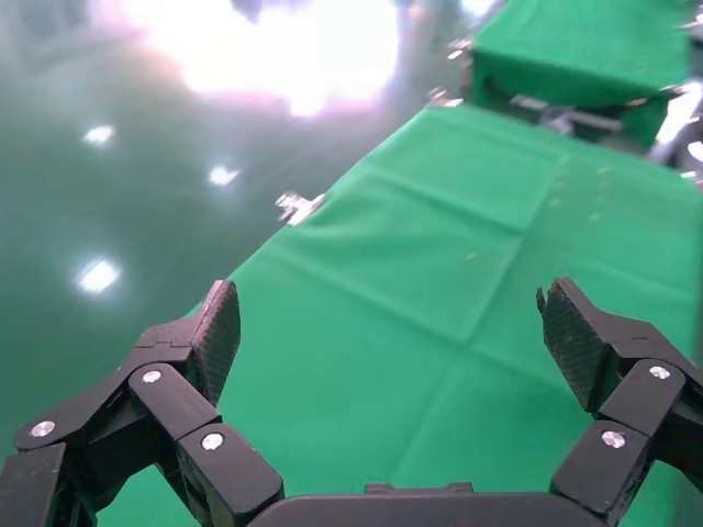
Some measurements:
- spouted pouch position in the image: spouted pouch not found
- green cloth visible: Y
